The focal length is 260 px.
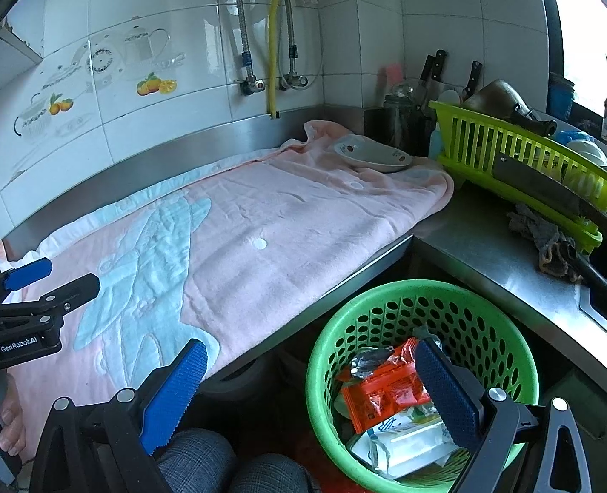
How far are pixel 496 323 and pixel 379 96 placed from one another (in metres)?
0.710

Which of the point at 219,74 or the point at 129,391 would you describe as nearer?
the point at 129,391

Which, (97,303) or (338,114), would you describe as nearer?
(97,303)

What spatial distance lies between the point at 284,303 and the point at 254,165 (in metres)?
0.482

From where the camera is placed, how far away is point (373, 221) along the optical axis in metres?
0.343

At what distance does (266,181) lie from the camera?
0.537 metres

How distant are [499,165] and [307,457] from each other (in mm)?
622

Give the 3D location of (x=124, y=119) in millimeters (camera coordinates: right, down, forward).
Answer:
(-416, -307, 455)

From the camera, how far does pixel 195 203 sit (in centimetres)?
49.2

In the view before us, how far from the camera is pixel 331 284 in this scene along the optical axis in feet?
0.906

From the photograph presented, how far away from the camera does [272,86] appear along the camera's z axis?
0.634 m

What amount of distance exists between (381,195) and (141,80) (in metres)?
0.594

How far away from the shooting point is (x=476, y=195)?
0.462 metres

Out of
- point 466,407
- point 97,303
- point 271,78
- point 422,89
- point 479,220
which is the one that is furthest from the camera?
point 422,89

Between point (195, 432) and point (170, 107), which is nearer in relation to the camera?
point (195, 432)

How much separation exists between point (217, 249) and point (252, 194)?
6.79 inches

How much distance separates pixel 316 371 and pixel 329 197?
28.8 cm

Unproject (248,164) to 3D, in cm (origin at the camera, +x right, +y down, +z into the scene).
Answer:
(-14.2, -21.3, 64.7)

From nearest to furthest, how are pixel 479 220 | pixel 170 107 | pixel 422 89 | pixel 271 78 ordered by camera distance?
1. pixel 479 220
2. pixel 170 107
3. pixel 271 78
4. pixel 422 89

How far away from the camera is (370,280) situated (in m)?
0.358

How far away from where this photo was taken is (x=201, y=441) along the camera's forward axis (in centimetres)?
28.2

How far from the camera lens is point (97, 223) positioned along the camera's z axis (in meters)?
0.459

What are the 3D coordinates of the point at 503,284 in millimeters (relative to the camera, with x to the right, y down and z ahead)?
(259, 44, 265)
